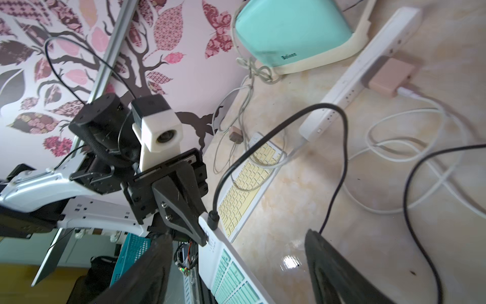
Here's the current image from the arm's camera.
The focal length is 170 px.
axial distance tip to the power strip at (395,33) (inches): 9.2
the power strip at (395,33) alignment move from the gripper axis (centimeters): right 23.4, up 11.5
